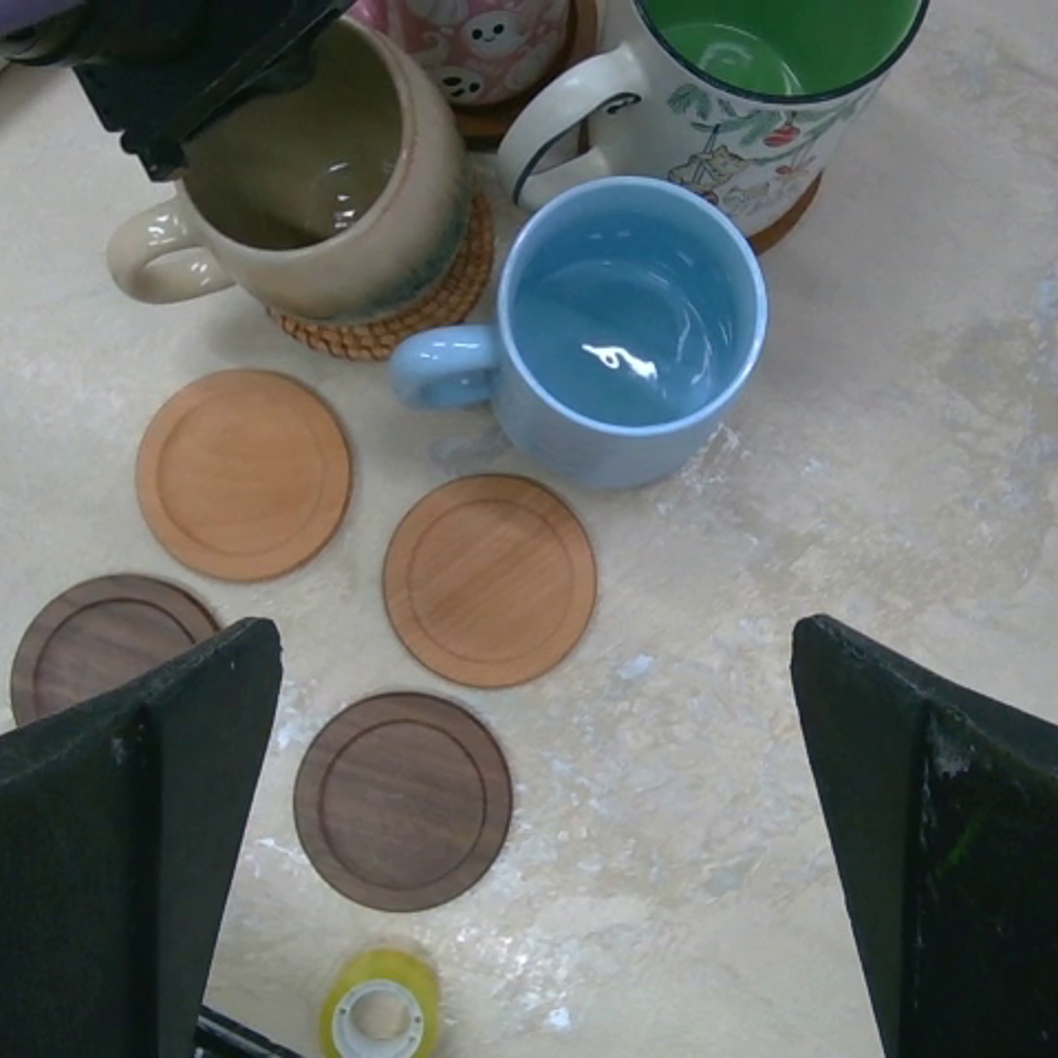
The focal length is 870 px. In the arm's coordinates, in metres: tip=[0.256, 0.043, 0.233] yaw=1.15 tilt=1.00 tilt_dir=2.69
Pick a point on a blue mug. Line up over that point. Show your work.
Blue mug: pixel (622, 347)
Spot straight below the gripper: (517, 632)
Gap right in the picture ~ 0.045 m
Gap up in the picture ~ 0.122 m
Picture right, in the arm's axes = (cos(yaw), sin(yaw)) = (cos(1.15), sin(1.15)) = (0.408, 0.913)
Picture up, in the arm's axes = (-sin(yaw), cos(yaw)) = (-0.913, 0.408)
Move = gap right * picture right + gap up * picture up = 0.045 * (0.408, 0.913) + 0.122 * (-0.913, 0.408) = (-0.093, 0.091) m
New position = tip + move = (0.256, 0.043) + (-0.093, 0.091) = (0.163, 0.134) m
Distance to move = sqrt((-0.093)**2 + 0.091**2) = 0.130 m
Lined up to begin with (within 0.02 m)? 0.130 >= 0.02, so no
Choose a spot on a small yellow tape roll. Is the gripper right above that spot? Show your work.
Small yellow tape roll: pixel (386, 979)
Spot straight below the gripper: (517, 632)
Gap right in the picture ~ -0.053 m
Gap up in the picture ~ -0.138 m
Picture right, in the arm's axes = (cos(yaw), sin(yaw)) = (cos(1.15), sin(1.15)) = (0.408, 0.913)
Picture up, in the arm's axes = (-sin(yaw), cos(yaw)) = (-0.913, 0.408)
Move = gap right * picture right + gap up * picture up = -0.053 * (0.408, 0.913) + (-0.138) * (-0.913, 0.408) = (0.104, -0.105) m
New position = tip + move = (0.256, 0.043) + (0.104, -0.105) = (0.360, -0.062) m
Distance to move = sqrt(0.104**2 + (-0.105)**2) = 0.148 m
Lined up (within 0.02 m)? 0.148 >= 0.02, so no
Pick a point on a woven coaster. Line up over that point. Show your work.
Woven coaster: pixel (446, 307)
Spot straight below the gripper: (517, 632)
Gap right in the picture ~ -0.031 m
Gap up in the picture ~ 0.142 m
Picture right, in the arm's axes = (cos(yaw), sin(yaw)) = (cos(1.15), sin(1.15)) = (0.408, 0.913)
Picture up, in the arm's axes = (-sin(yaw), cos(yaw)) = (-0.913, 0.408)
Move = gap right * picture right + gap up * picture up = -0.031 * (0.408, 0.913) + 0.142 * (-0.913, 0.408) = (-0.142, 0.030) m
New position = tip + move = (0.256, 0.043) + (-0.142, 0.030) = (0.114, 0.073) m
Distance to move = sqrt((-0.142)**2 + 0.030**2) = 0.145 m
Lined up to begin with (within 0.02 m)? 0.145 >= 0.02, so no
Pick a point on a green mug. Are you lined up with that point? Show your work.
Green mug: pixel (730, 100)
Spot straight below the gripper: (517, 632)
Gap right in the picture ~ 0.065 m
Gap up in the picture ~ 0.164 m
Picture right, in the arm's axes = (cos(yaw), sin(yaw)) = (cos(1.15), sin(1.15)) = (0.408, 0.913)
Picture up, in the arm's axes = (-sin(yaw), cos(yaw)) = (-0.913, 0.408)
Move = gap right * picture right + gap up * picture up = 0.065 * (0.408, 0.913) + 0.164 * (-0.913, 0.408) = (-0.123, 0.126) m
New position = tip + move = (0.256, 0.043) + (-0.123, 0.126) = (0.133, 0.169) m
Distance to move = sqrt((-0.123)**2 + 0.126**2) = 0.176 m
Lined up (within 0.02 m)? 0.176 >= 0.02, so no
